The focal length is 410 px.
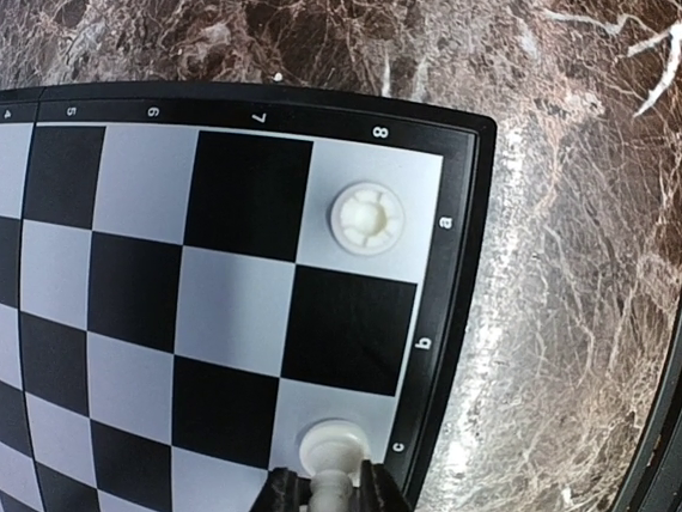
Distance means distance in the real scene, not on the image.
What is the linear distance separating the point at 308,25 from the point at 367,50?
2.1 cm

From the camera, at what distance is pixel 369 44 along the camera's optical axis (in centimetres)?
11.4

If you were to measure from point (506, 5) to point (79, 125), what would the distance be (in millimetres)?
141

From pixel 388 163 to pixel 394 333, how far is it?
0.04 m

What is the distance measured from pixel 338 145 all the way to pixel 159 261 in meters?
0.06

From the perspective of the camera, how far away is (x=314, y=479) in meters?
0.09

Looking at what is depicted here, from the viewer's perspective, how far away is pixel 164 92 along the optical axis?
10.2 centimetres

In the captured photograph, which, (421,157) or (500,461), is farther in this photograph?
(500,461)

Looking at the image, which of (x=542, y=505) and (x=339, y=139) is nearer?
(x=339, y=139)

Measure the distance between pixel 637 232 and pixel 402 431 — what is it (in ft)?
0.33

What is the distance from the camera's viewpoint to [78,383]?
111 mm

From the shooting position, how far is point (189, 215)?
0.10m

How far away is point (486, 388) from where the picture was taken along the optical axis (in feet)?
0.40

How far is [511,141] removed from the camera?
11.4 cm

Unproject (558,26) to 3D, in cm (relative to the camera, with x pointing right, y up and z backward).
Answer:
(7.3, 7.6, -10.9)

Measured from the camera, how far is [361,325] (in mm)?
105

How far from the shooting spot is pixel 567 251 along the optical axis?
0.12 meters

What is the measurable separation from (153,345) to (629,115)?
16.9 cm

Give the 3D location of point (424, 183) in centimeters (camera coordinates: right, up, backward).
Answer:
(2.1, 1.8, -10.1)

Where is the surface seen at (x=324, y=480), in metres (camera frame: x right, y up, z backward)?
(-0.003, -0.052, -0.087)

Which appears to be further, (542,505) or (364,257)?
(542,505)
